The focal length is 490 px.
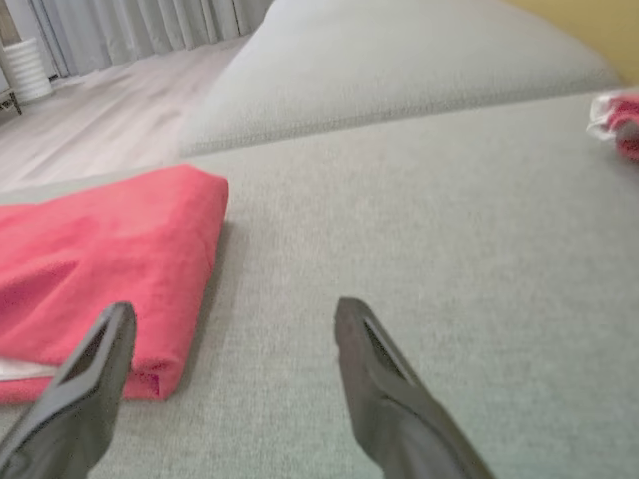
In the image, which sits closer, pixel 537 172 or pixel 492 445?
pixel 492 445

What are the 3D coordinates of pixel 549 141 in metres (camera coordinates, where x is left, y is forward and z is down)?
(-0.144, 0.350, -0.062)

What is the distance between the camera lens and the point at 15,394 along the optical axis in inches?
7.88

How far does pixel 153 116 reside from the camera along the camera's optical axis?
6.968 feet

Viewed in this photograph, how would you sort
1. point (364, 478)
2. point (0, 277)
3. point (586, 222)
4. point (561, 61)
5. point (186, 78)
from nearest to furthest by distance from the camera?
1. point (364, 478)
2. point (0, 277)
3. point (586, 222)
4. point (561, 61)
5. point (186, 78)

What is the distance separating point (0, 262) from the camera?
0.23 metres

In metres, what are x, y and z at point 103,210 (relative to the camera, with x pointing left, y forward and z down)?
(0.110, 0.240, -0.015)

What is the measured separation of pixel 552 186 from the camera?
0.30 meters

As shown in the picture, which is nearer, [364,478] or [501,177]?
[364,478]

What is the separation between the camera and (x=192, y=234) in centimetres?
23.8

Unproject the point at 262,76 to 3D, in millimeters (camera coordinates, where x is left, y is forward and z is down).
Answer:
(86, 747, -241)

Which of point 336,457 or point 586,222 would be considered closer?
point 336,457

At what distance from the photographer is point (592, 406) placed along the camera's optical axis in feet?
0.59

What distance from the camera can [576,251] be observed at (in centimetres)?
24.6

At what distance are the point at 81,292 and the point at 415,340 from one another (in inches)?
5.77

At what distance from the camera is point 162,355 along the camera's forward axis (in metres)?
0.19

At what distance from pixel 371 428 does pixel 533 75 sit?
0.60m

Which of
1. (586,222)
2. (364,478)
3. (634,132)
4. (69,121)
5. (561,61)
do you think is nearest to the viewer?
(364,478)

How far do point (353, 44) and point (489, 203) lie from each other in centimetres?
55.4

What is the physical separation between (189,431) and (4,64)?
3.23 metres

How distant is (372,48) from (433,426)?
0.71 meters

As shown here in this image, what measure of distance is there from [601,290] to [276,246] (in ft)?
0.49

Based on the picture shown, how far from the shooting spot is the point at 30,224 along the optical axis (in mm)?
250
